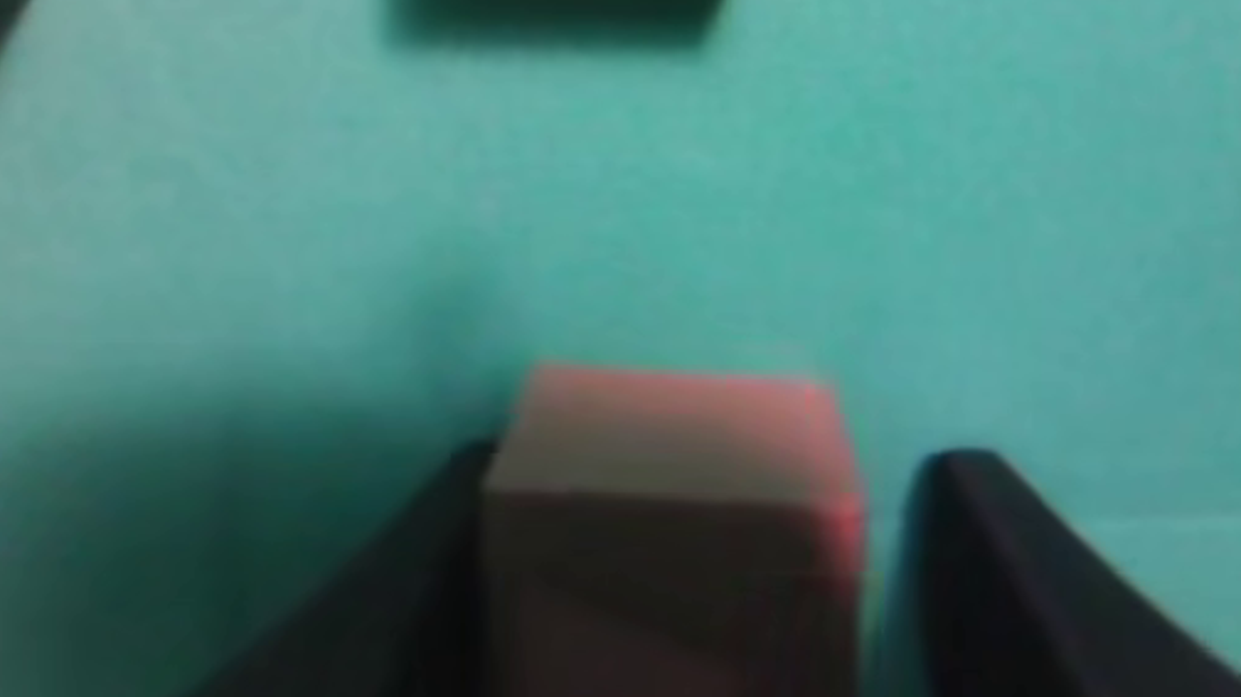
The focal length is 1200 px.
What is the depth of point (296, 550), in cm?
12.5
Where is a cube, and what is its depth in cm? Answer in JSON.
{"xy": [673, 518], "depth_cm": 9.3}
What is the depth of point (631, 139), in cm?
11.9
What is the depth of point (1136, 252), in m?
0.122
